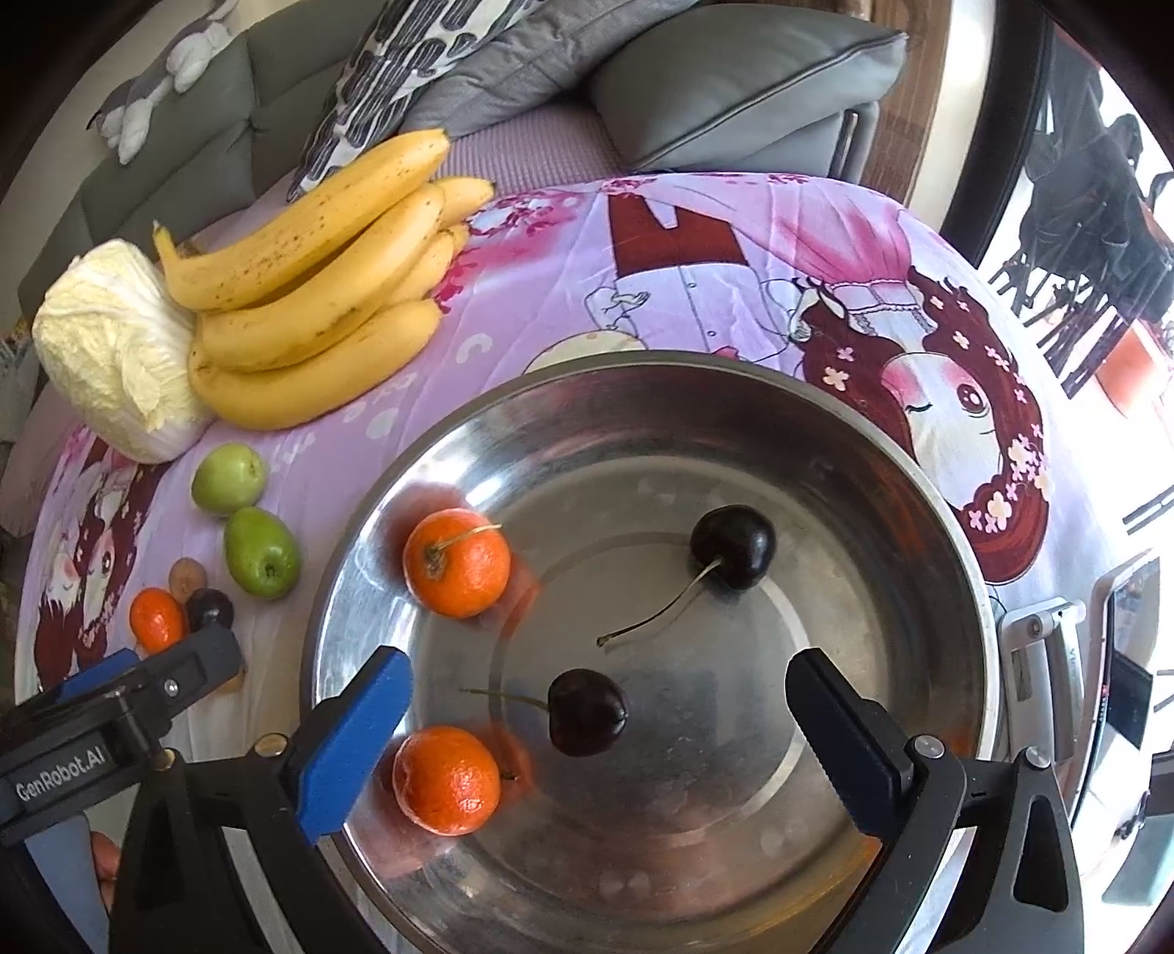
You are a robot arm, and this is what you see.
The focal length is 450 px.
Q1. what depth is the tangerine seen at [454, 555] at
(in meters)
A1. 0.138 meters

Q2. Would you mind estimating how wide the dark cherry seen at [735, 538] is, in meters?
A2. 0.028 meters

